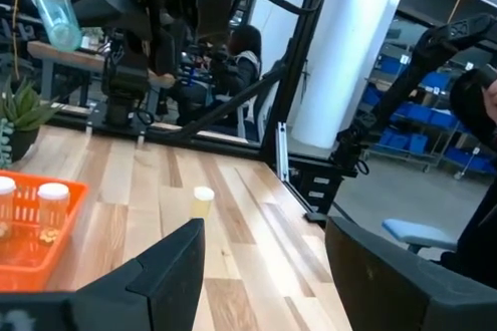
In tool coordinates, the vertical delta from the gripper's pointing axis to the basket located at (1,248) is 122 mm down.
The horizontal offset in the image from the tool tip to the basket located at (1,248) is 248 mm left.
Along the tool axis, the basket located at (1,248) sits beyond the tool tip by 180 mm.
